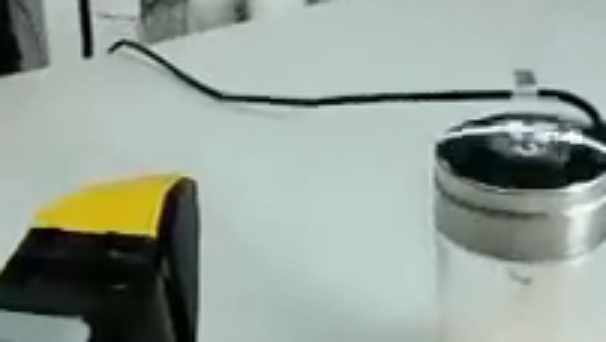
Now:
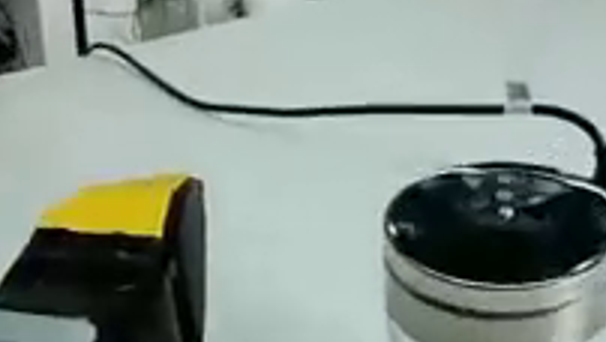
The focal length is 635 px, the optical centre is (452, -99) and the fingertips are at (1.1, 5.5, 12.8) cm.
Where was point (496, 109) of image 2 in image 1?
[505, 94]
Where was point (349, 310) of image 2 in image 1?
[371, 280]
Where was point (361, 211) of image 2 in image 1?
[383, 187]
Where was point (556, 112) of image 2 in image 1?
[560, 95]
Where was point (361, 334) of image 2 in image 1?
[381, 297]
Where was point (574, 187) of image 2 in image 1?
[584, 143]
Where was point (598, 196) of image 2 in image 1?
[604, 151]
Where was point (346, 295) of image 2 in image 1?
[369, 267]
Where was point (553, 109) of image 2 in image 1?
[558, 93]
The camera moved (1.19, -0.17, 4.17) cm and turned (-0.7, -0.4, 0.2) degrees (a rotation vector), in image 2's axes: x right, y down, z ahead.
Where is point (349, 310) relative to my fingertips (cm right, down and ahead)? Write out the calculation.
Match in image 1: (371, 280)
Lens distortion: too large to triangulate
Depth ~ 23.9 cm
Right of the camera ~ -4.6 cm
Down from the camera ~ 18.3 cm
From the fingertips = (right, down, depth) - fingertips = (-4.6, 18.3, 23.9) - (1.1, 5.5, 12.8) = (-5.7, 12.8, 11.1) cm
Would closing now pinch that exact spot? no
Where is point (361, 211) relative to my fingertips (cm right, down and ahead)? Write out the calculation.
Match in image 1: (383, 187)
Lens distortion: too large to triangulate
Depth ~ 33.0 cm
Right of the camera ~ -5.2 cm
Down from the camera ~ 17.7 cm
From the fingertips = (right, down, depth) - fingertips = (-5.2, 17.7, 33.0) - (1.1, 5.5, 12.8) = (-6.3, 12.2, 20.2) cm
Would closing now pinch that exact spot? no
